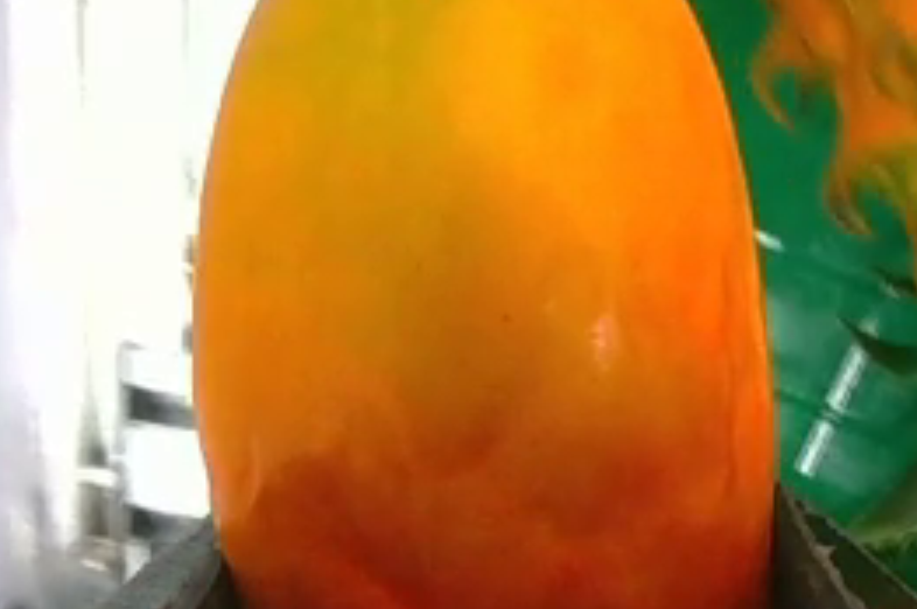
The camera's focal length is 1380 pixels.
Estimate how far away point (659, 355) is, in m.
0.107
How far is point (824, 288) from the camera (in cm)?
24.0
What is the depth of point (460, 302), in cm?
10.2
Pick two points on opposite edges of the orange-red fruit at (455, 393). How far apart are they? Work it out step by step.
True size ≈ 4.9 cm
Edges: (197, 393), (768, 393)
Size in pixels = 768 − 197 = 571 px
